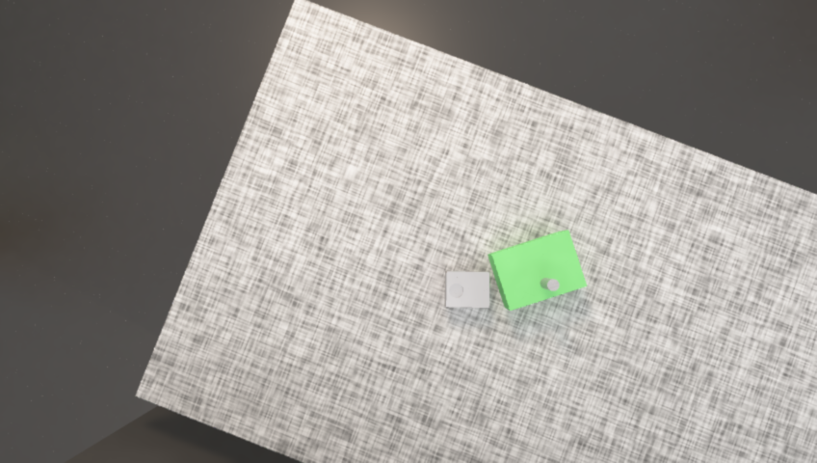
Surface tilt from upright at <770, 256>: 90 deg
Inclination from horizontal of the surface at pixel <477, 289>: 0 deg
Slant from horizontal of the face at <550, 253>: 0 deg
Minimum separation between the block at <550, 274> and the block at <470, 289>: 1.1 centimetres
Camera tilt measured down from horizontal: 88 deg
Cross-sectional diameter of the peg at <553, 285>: 2.1 centimetres
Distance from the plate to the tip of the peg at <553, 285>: 5.3 centimetres
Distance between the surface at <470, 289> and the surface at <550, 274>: 15.2 centimetres
